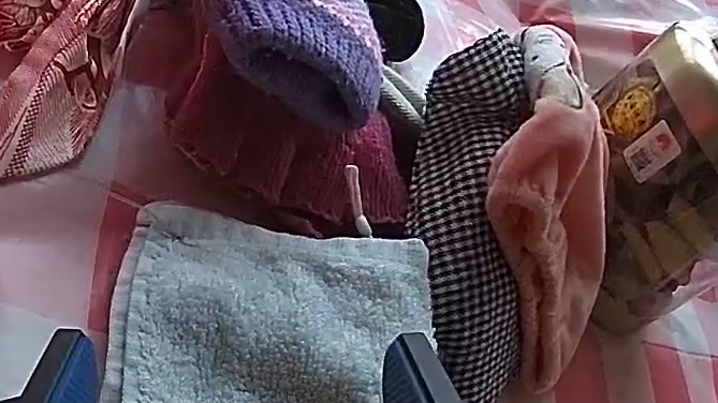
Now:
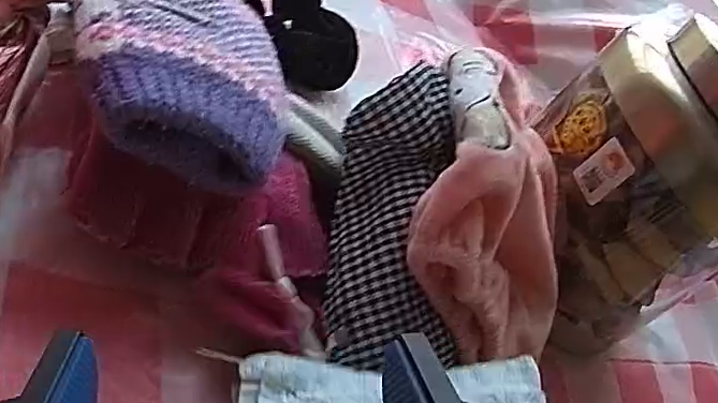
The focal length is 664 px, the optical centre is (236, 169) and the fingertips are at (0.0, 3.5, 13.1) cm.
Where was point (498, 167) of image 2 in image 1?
[574, 122]
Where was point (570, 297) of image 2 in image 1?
[612, 273]
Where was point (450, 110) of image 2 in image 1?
[525, 76]
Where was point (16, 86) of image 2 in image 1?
[125, 17]
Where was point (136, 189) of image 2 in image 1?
[238, 122]
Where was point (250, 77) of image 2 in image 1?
[357, 25]
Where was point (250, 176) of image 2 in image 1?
[354, 114]
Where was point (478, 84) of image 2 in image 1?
[552, 52]
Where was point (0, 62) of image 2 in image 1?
out of view
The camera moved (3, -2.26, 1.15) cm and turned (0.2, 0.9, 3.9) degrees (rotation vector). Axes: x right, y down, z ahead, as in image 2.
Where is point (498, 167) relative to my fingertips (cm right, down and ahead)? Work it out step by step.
Match in image 1: (574, 122)
Lens distortion: too large to triangulate
Depth by eye ≈ 20.8 cm
Right of the camera ≈ 8.7 cm
Down from the camera ≈ -0.1 cm
Offset = (right, down, depth) - fingertips = (8.7, -0.1, 20.8) - (0.0, 3.5, 13.1) = (8.7, -3.6, 7.7) cm
Would the fingertips close on that exact spot? no
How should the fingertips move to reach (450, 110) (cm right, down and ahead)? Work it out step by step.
Match in image 1: (525, 76)
Lens distortion: too large to triangulate
Depth by eye ≈ 23.3 cm
Right of the camera ≈ 7.8 cm
Down from the camera ≈ -2.1 cm
Offset = (right, down, depth) - fingertips = (7.8, -2.1, 23.3) - (0.0, 3.5, 13.1) = (7.8, -5.6, 10.2) cm
Would the fingertips close on that exact spot? no
